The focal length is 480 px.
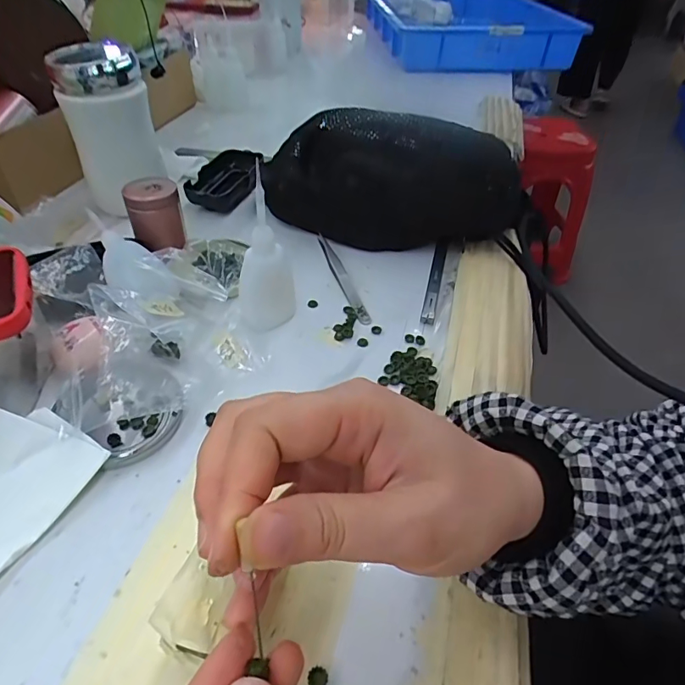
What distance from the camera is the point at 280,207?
0.476 m

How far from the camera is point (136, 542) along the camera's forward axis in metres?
0.253

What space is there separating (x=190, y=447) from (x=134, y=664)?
0.368ft

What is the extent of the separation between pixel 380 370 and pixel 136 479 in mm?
175

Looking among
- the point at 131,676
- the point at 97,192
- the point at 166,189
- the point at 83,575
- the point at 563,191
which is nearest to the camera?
the point at 131,676

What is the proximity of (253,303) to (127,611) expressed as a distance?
0.210 metres

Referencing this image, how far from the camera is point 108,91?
0.417m

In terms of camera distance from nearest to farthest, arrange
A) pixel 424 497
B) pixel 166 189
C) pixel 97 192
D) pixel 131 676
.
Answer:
pixel 424 497, pixel 131 676, pixel 166 189, pixel 97 192

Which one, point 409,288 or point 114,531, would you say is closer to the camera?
point 114,531

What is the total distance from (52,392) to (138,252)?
12.5 cm

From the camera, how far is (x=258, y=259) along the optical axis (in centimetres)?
34.5

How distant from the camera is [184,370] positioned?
334 millimetres

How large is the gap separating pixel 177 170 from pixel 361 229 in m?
0.248

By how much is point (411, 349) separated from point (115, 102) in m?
0.336

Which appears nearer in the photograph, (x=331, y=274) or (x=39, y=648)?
(x=39, y=648)

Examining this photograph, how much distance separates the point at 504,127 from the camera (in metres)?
0.782

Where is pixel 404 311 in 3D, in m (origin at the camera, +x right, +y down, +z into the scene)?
(0.051, -0.026, 0.393)

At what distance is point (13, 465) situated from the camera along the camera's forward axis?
0.265 m

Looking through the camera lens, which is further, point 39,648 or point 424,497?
point 39,648

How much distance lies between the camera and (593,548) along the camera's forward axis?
0.191m

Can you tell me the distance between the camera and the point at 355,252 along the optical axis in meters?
0.457

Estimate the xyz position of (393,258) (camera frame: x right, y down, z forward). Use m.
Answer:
(0.050, -0.082, 0.462)

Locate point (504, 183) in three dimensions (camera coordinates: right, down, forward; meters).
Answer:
(0.150, -0.148, 0.443)
